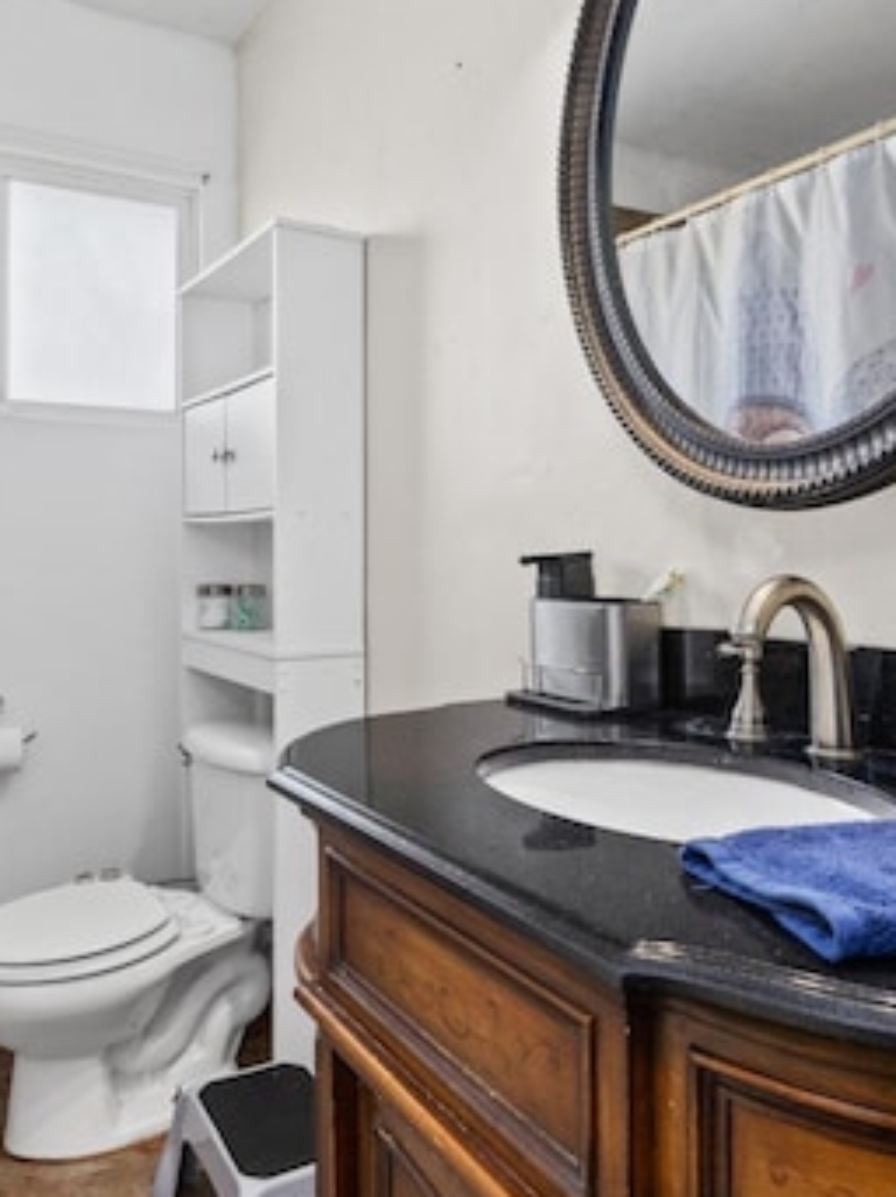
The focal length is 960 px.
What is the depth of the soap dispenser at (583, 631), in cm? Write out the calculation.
Edges: (585, 550), (585, 712)
Actual size ≈ 20.0 cm
Apparent size = 712 - 550 = 162 px
Distance from the camera = focal length × actual size / apparent size = 960 × 20.0 / 162 = 118.5 cm
